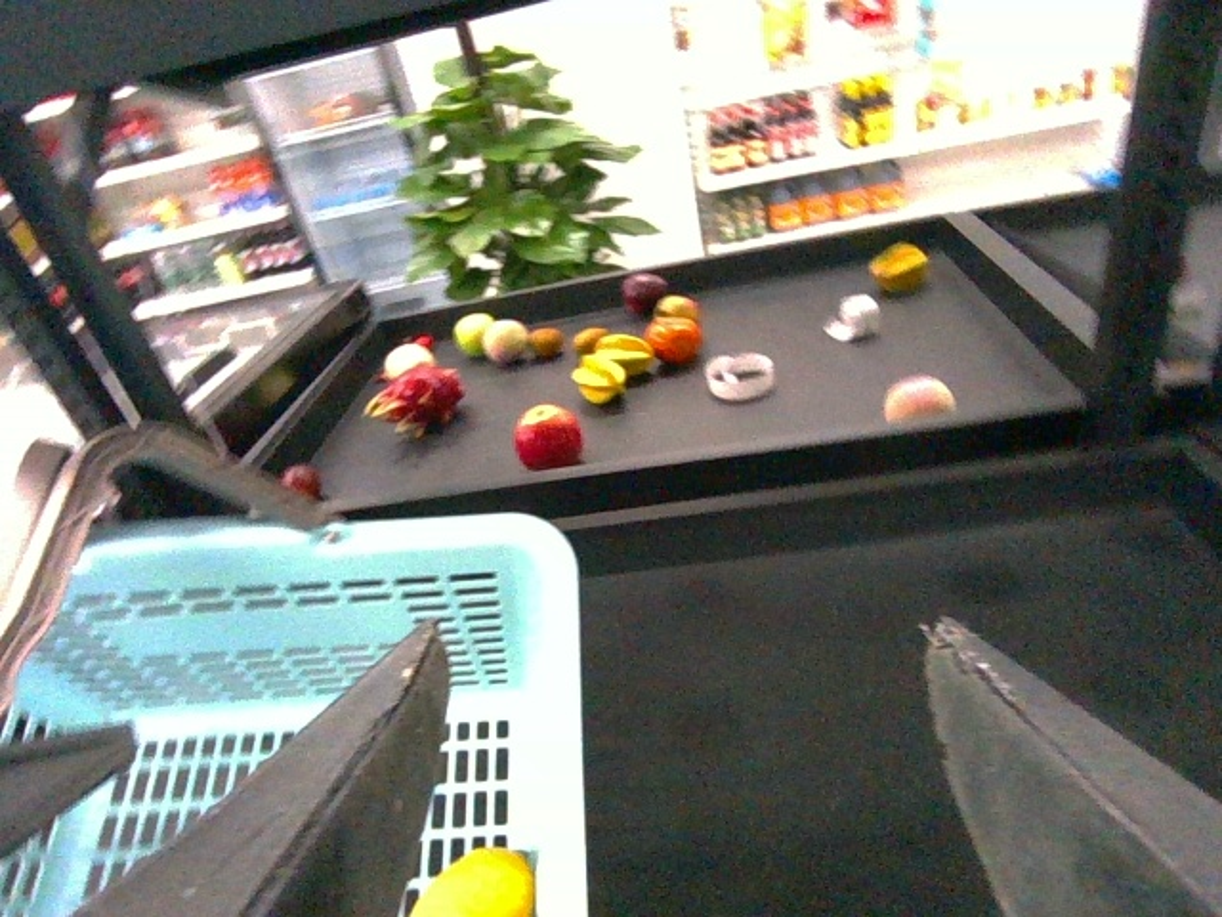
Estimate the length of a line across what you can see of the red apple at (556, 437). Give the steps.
Real size ≈ 9.2 cm
Edge pixels: (514, 437), (583, 437)
Size in the image = 583 − 514 = 69 px
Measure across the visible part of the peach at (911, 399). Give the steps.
Real size ≈ 8.0 cm
Edge pixels: (885, 405), (952, 391)
Size in the image = √((952 − 885)² + (405 − 391)²) = 68 px
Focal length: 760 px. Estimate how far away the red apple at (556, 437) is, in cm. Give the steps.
Depth = focal length × real size ÷ size in the image = 760 × 9.2 ÷ 69 = 101.3 cm
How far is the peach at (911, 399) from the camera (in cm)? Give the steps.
Depth = focal length × real size ÷ size in the image = 760 × 8.0 ÷ 68 = 89.4 cm
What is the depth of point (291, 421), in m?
1.176
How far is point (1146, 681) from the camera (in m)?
0.598
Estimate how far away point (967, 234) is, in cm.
130.1
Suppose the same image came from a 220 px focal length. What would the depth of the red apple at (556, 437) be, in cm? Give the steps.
Depth = focal length × real size ÷ size in the image = 220 × 9.2 ÷ 69 = 29.3 cm
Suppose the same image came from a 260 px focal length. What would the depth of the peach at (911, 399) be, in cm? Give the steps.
Depth = focal length × real size ÷ size in the image = 260 × 8.0 ÷ 68 = 30.6 cm
